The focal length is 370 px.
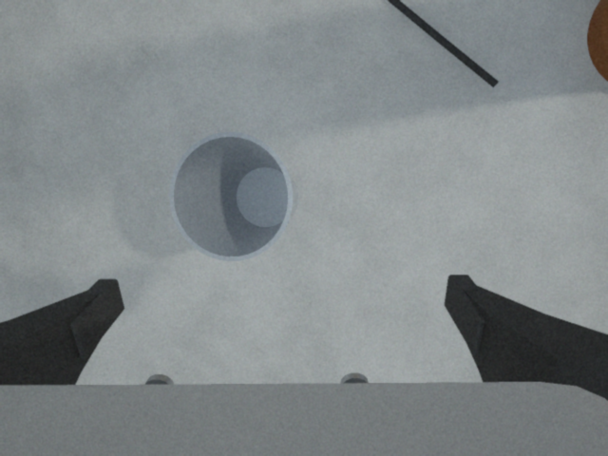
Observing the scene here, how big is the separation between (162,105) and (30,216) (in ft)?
0.57

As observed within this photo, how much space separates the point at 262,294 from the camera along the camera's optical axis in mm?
332

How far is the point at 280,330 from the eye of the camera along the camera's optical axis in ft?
1.09

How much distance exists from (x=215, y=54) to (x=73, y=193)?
188 mm

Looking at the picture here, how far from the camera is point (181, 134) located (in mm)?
332

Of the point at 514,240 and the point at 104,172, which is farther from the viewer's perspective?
the point at 104,172

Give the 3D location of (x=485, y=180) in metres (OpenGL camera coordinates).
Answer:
(0.145, 0.038, -0.295)

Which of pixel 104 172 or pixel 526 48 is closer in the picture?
pixel 526 48

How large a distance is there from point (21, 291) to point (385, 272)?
1.176 ft

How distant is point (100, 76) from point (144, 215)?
13.3cm

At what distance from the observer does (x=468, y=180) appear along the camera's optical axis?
0.30 metres

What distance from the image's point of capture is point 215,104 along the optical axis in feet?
1.06

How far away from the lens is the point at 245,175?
1.054 ft

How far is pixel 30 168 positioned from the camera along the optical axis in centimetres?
35.9

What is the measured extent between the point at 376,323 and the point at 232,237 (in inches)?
5.67

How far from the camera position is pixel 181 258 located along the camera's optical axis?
1.121 ft

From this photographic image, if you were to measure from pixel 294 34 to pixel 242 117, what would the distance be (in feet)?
0.26

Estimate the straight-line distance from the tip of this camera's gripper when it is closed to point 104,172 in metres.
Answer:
0.30

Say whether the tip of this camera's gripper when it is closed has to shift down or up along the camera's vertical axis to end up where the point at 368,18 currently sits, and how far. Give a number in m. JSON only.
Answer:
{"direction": "up", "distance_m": 0.190}

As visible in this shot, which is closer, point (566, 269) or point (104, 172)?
point (566, 269)

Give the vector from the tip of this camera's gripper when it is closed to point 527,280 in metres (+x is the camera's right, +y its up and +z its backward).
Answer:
(0.186, -0.021, -0.174)

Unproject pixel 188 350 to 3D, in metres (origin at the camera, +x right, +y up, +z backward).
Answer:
(-0.109, -0.115, -0.348)

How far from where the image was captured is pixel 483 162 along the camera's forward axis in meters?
0.29

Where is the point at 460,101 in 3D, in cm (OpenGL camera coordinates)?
(12.4, 10.0, -29.3)

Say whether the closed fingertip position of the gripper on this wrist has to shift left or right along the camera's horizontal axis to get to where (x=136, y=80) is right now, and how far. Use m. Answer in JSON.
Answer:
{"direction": "left", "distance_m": 0.144}
